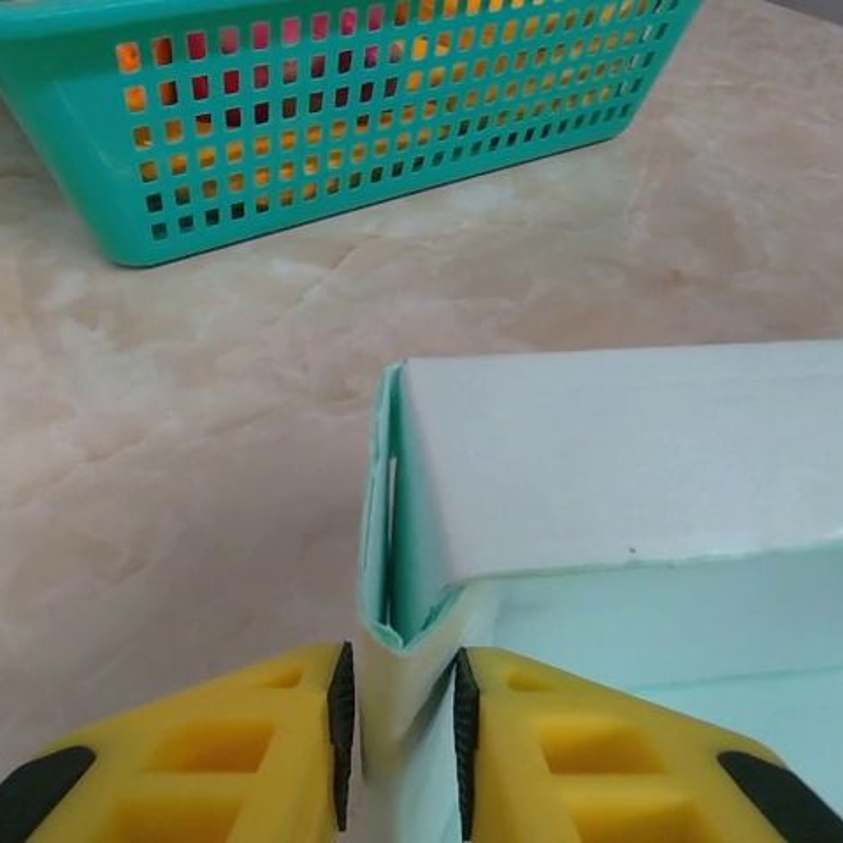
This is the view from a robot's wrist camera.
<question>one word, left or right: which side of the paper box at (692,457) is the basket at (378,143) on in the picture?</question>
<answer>Left.</answer>
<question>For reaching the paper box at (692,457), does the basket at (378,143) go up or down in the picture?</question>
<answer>Down.</answer>
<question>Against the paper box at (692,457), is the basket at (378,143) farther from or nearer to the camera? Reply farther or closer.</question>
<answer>Farther.</answer>
